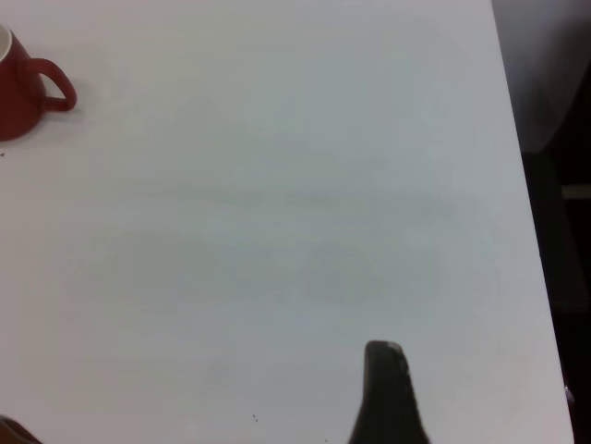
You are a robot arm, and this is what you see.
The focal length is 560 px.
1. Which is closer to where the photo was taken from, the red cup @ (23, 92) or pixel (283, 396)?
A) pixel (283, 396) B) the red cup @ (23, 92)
A
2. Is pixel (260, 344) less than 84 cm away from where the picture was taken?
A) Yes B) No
A
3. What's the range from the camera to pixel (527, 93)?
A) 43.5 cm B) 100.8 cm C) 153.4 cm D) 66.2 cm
B
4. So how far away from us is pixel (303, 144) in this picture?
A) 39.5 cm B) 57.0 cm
B
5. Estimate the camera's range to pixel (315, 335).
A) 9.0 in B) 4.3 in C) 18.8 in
C
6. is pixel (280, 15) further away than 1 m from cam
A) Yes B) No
B
